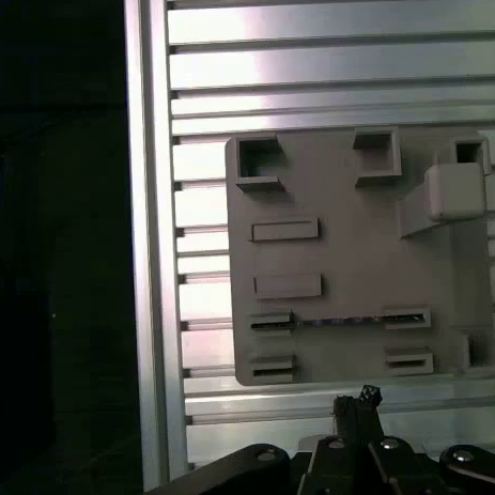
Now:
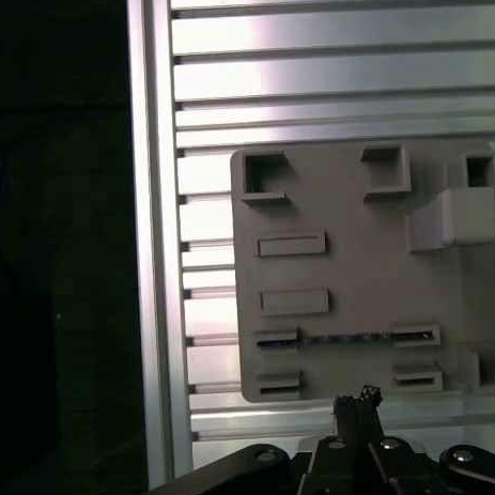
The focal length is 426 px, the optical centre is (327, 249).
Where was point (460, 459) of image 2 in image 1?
on the gripper
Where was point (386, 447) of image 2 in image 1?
on the gripper
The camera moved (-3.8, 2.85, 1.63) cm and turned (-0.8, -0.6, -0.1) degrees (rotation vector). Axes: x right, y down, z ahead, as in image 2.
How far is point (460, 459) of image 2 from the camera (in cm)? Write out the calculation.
Match in image 1: it moves with the camera, so can't triangulate
Depth by eye ~ 10.5 cm
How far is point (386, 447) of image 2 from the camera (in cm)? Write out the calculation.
Match in image 1: it moves with the camera, so can't triangulate
Depth by eye ~ 11.1 cm
